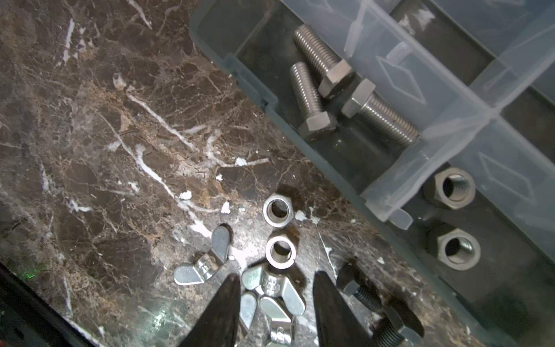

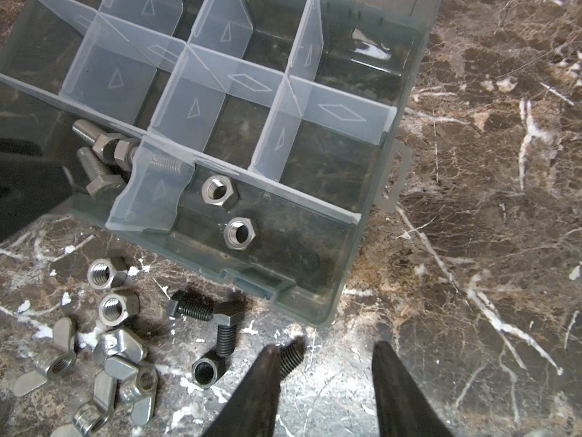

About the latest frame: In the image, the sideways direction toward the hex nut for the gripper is left.
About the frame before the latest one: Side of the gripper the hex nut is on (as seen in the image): right
